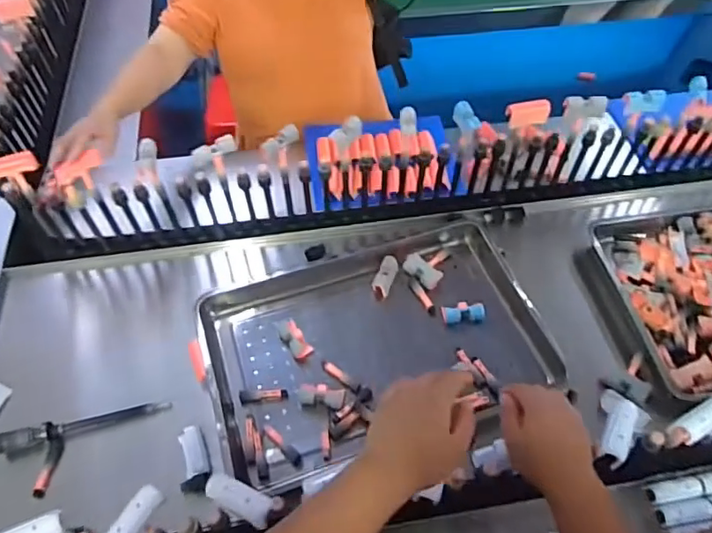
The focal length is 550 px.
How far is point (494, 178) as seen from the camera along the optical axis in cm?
119.1

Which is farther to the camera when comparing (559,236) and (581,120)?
(559,236)

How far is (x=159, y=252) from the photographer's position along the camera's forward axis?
3.906ft

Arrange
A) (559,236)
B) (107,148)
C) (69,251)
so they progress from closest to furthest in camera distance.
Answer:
(107,148), (69,251), (559,236)

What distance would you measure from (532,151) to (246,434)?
79.2 centimetres

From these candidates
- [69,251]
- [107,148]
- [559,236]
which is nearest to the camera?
[107,148]

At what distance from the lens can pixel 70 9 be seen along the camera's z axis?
1.647 m

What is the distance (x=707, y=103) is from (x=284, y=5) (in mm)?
945

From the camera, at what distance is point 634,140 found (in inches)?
46.32

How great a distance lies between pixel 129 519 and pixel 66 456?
1.255ft

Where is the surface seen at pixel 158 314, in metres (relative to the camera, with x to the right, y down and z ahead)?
(-0.478, 0.115, 1.324)

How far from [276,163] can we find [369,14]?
0.530 metres

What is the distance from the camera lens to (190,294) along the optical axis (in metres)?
1.219

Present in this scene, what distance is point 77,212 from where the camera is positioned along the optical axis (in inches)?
41.46

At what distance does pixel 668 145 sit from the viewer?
1199 millimetres

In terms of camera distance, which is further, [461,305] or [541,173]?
[541,173]

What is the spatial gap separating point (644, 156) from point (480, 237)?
1.452ft

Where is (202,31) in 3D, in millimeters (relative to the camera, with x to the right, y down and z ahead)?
(-331, -507, 1173)

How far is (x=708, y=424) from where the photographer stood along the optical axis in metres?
0.656

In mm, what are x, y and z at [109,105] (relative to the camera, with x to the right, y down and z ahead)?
(-454, -297, 1005)

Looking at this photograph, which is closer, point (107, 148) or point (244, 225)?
point (107, 148)

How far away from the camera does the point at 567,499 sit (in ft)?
1.931

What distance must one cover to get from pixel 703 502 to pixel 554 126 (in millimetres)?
701
